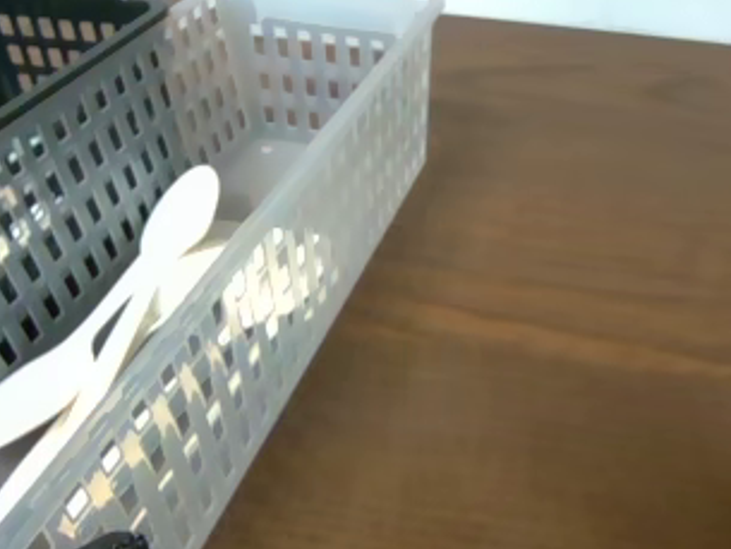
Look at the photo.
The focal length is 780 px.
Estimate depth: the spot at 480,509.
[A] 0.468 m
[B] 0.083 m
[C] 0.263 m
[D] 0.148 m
[C] 0.263 m
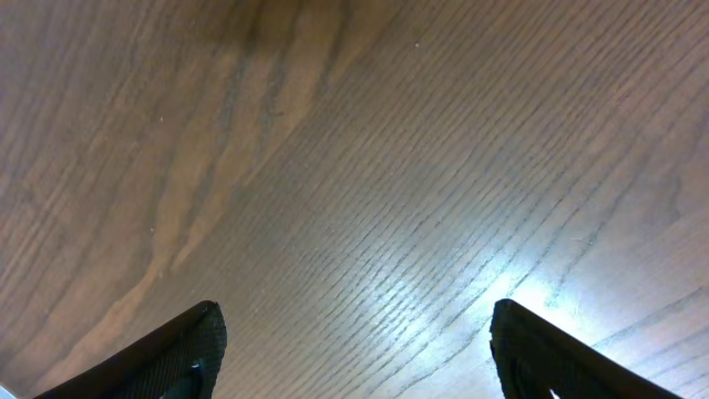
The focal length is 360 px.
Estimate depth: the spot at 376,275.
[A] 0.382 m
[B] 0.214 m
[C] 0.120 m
[B] 0.214 m
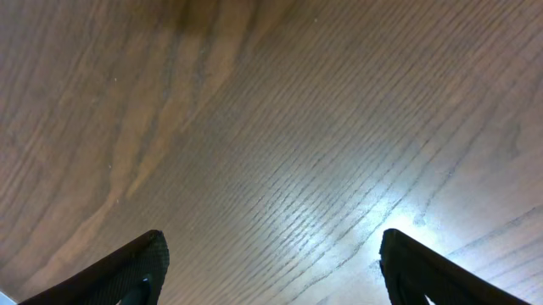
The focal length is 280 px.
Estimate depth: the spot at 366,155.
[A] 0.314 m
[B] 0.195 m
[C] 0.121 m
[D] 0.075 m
[B] 0.195 m
